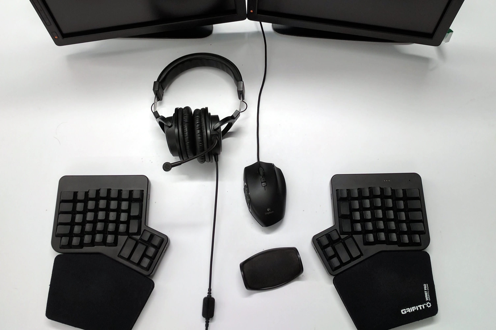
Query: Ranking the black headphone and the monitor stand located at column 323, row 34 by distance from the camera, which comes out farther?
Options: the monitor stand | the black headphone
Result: the monitor stand
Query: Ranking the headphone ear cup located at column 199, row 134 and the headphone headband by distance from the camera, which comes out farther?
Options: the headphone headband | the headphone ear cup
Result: the headphone headband
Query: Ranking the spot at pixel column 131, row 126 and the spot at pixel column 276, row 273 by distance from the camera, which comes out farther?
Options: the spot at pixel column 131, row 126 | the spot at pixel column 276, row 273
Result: the spot at pixel column 131, row 126
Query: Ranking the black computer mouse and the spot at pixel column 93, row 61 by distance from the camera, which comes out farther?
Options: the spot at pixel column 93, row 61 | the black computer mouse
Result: the spot at pixel column 93, row 61
